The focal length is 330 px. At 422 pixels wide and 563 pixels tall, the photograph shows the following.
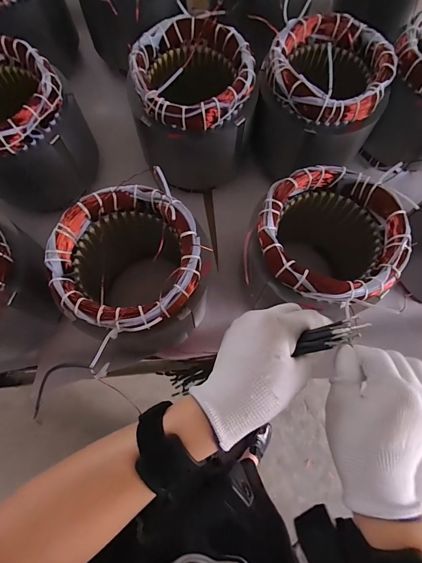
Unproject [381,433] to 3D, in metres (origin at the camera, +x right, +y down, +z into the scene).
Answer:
(0.117, 0.104, 0.225)

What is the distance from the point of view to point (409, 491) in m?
0.233

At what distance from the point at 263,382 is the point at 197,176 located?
317mm

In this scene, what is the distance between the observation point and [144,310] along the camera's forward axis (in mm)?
283

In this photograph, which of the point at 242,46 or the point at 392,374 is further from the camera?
the point at 242,46

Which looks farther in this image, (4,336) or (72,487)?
(4,336)

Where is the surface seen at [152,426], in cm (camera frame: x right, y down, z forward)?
(-4.2, 10.4, 23.6)

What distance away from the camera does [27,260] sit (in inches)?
13.03

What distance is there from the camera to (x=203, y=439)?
0.790 ft

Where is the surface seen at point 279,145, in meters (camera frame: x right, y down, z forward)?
(0.090, -0.177, 0.431)

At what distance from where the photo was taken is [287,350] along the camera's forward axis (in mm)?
243

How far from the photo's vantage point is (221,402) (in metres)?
0.233

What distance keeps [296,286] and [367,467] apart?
0.147m

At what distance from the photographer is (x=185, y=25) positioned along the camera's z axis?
1.294ft

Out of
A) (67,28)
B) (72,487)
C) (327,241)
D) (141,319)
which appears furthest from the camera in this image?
(67,28)

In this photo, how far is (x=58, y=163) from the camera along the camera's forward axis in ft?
1.287

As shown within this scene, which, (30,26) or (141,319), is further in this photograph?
(30,26)

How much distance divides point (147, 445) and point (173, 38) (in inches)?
17.28

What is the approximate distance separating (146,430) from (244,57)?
397 mm

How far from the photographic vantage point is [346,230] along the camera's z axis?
0.457 metres

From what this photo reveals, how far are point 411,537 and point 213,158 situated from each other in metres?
0.406

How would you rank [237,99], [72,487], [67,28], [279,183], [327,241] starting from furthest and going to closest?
1. [67,28]
2. [327,241]
3. [237,99]
4. [279,183]
5. [72,487]

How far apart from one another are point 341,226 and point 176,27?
0.322 meters
